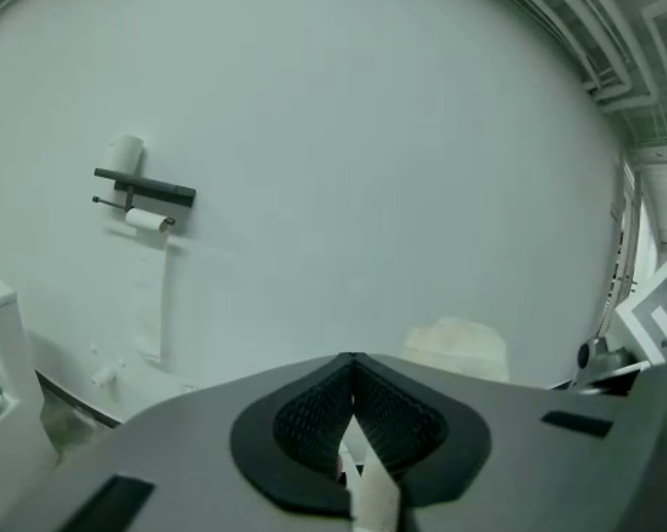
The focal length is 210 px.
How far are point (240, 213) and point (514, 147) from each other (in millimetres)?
966

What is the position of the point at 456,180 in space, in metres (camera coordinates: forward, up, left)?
(0.578, 0.265, -0.380)

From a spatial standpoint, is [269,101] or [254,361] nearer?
[269,101]

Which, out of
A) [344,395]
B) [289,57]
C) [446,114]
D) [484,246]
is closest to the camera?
[344,395]

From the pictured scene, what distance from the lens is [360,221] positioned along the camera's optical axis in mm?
568

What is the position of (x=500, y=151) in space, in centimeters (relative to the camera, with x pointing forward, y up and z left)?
(57.7, 40.2, -58.9)

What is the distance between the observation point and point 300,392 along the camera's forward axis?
69mm

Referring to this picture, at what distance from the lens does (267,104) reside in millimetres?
482

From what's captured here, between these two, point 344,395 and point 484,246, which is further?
point 484,246

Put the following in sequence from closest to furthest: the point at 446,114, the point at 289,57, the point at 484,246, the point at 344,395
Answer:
the point at 344,395
the point at 289,57
the point at 446,114
the point at 484,246

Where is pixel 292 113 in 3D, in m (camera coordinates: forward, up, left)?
(0.494, 0.405, 0.116)

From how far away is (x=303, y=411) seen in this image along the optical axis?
6.8 cm

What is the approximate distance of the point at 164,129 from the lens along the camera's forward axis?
1.496ft

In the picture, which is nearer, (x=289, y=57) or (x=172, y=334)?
(x=289, y=57)

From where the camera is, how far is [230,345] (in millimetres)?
590

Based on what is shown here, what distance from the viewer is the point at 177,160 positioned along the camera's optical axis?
0.481 metres

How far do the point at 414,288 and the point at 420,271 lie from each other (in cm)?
5.5

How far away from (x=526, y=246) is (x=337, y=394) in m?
0.941

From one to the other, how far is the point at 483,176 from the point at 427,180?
0.227m

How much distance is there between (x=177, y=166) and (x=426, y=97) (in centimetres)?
75.4

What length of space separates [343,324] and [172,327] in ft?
1.681

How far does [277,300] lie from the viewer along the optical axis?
58.0 centimetres

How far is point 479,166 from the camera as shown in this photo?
1.897 ft
